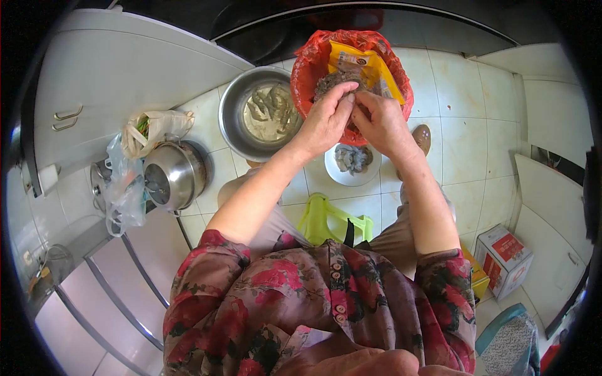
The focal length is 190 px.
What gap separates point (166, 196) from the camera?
0.649 meters

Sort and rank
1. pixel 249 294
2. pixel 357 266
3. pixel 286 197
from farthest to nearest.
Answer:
pixel 286 197, pixel 357 266, pixel 249 294

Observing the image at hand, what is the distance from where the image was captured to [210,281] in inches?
8.63

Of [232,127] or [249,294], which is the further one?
[232,127]

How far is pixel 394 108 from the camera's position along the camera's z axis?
22.0 cm

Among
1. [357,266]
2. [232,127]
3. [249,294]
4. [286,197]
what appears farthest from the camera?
[286,197]

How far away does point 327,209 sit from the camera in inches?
28.54

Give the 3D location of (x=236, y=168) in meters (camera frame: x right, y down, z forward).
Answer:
(-0.294, -0.119, 0.805)

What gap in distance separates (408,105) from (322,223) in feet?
1.494

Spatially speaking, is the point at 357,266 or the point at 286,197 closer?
the point at 357,266

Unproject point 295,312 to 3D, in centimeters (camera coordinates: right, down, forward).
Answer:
(-1.2, 15.5, 22.2)

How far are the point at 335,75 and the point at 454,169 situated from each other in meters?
0.648

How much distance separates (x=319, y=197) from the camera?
0.781 m

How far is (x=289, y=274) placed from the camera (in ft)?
0.877

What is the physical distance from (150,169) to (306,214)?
0.661 metres

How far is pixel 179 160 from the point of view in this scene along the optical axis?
60.3 cm

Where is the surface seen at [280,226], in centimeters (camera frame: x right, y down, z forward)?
(-5.2, 6.9, 42.8)

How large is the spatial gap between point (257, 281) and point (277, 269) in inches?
1.55

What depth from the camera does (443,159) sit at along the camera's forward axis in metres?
0.652

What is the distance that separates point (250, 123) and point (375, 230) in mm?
689

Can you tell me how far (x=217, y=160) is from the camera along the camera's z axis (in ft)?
2.614

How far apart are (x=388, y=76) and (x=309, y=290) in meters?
0.440
